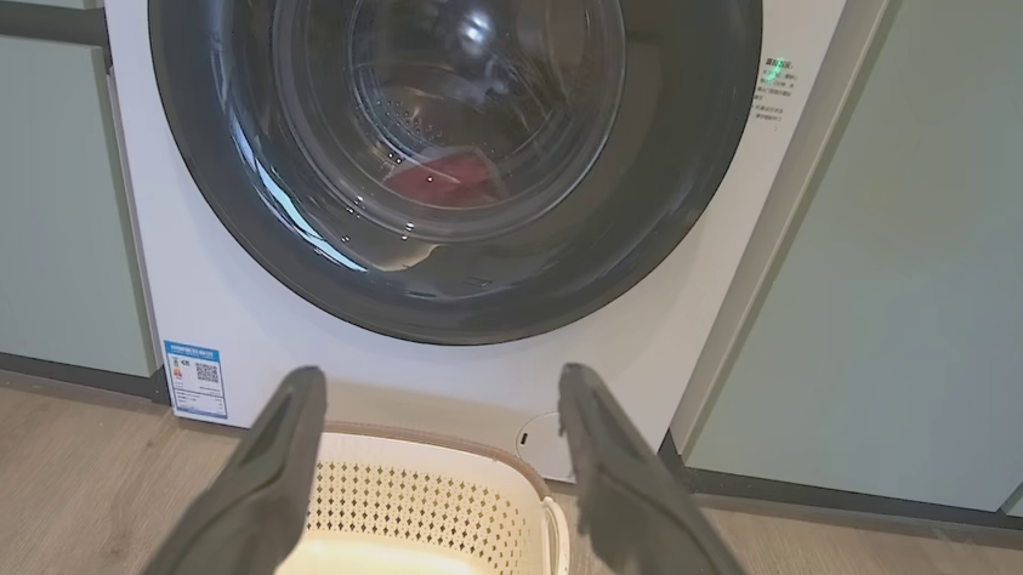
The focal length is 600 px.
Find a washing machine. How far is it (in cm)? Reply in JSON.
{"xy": [460, 89], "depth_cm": 54.0}
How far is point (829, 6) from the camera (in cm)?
45.0
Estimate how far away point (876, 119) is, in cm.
49.7
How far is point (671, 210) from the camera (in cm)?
51.5
